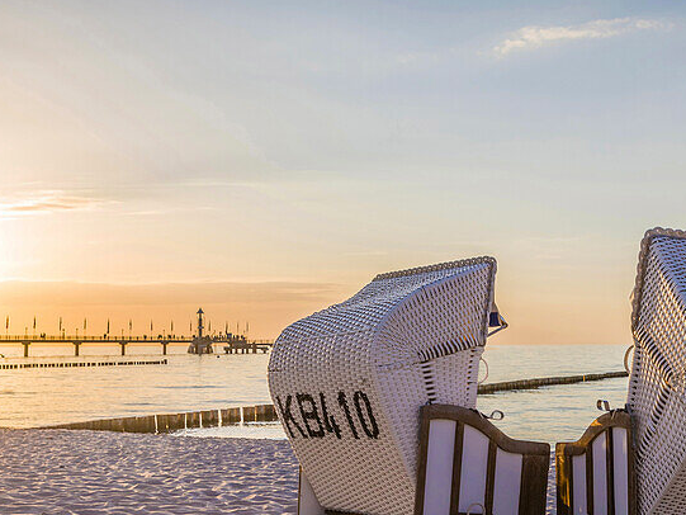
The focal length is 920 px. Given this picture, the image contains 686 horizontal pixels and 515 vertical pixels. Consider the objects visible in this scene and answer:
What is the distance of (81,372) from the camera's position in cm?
6934

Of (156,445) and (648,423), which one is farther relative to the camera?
(156,445)

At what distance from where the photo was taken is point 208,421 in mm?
23695

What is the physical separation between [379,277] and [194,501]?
3486mm

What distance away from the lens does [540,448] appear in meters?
4.56

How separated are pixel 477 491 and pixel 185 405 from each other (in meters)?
31.2

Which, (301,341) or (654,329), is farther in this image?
(301,341)

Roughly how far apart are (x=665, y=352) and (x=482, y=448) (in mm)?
1097

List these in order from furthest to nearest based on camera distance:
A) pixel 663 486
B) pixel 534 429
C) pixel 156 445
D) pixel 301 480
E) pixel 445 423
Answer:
pixel 534 429
pixel 156 445
pixel 301 480
pixel 445 423
pixel 663 486

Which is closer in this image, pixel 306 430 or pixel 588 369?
pixel 306 430

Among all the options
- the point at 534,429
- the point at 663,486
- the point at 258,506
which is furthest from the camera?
the point at 534,429

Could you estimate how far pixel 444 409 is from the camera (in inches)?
174

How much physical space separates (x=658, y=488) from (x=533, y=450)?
936 mm

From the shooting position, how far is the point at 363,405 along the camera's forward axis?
4.48 m

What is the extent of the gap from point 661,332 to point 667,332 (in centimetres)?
8

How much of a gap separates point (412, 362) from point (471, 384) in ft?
1.56

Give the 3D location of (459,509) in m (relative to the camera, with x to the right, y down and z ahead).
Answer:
(0.57, 1.23, 4.41)

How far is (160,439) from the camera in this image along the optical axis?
14903mm

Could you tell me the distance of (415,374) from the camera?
14.7 feet

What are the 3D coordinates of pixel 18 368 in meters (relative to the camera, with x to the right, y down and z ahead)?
(-25.65, 8.97, 77.18)

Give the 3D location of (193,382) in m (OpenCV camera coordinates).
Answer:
(-8.43, 7.20, 54.02)

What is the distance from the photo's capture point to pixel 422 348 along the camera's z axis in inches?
179

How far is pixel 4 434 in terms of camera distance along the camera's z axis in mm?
15807
